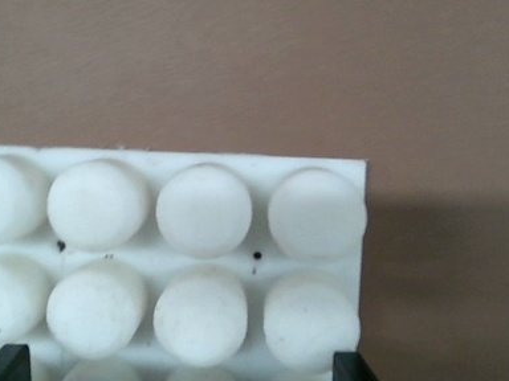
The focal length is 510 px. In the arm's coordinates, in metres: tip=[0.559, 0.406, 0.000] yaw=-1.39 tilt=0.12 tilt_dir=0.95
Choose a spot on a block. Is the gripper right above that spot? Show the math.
Block: pixel (179, 289)
Where the gripper would land: (185, 357)
Offset right in the picture: about 0.001 m
Offset up in the picture: about 0.028 m
Picture right, in the arm's axes = (cos(yaw), sin(yaw)) = (cos(-1.39), sin(-1.39)) = (0.180, -0.984)
Picture up, in the arm's axes = (-sin(yaw), cos(yaw)) = (0.984, 0.180)
Move = offset right * picture right + offset up * picture up = 0.001 * (0.180, -0.984) + 0.028 * (0.984, 0.180) = (0.028, 0.004) m
Target = tip + move = (0.559, 0.406) + (0.028, 0.004) = (0.587, 0.410) m
Distance to move = sqrt(0.028^2 + 0.004^2) = 0.028 m
Lined up (within 0.02 m)? 0.028 >= 0.02, so no
